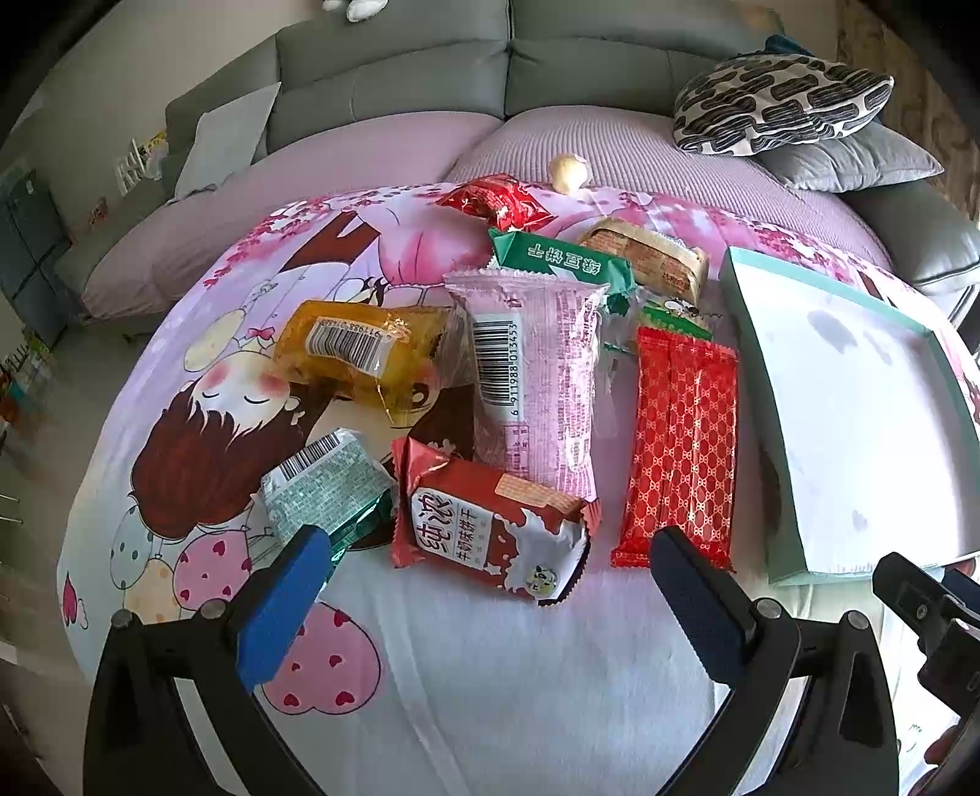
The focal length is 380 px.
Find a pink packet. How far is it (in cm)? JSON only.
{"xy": [532, 324], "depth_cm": 13.3}
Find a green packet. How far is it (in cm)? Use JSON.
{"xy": [532, 253], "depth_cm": 18.6}
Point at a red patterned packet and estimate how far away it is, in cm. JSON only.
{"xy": [682, 474], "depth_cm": 15.2}
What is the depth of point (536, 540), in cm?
12.3
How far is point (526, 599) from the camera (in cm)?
14.6
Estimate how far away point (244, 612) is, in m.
0.06
